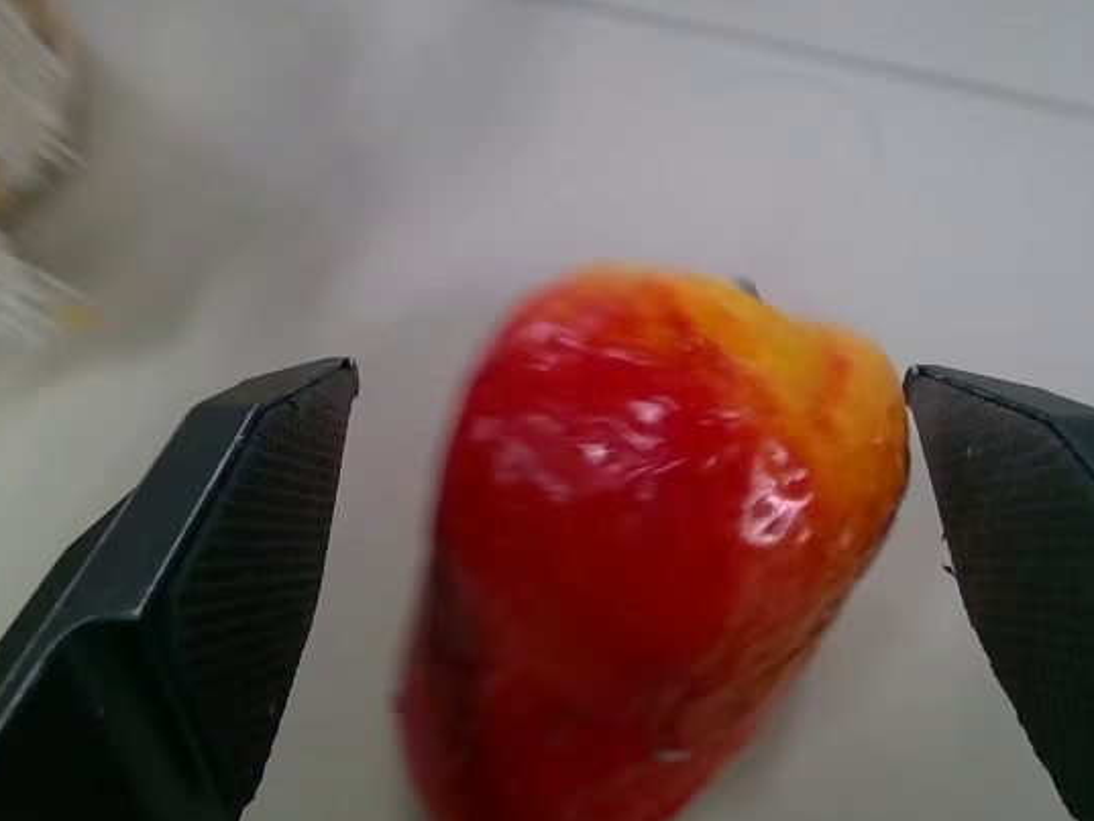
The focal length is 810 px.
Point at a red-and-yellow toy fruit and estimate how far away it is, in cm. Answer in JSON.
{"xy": [675, 475], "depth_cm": 7.6}
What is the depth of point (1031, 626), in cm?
7.4
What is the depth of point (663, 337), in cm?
8.4
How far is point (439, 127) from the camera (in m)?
0.173
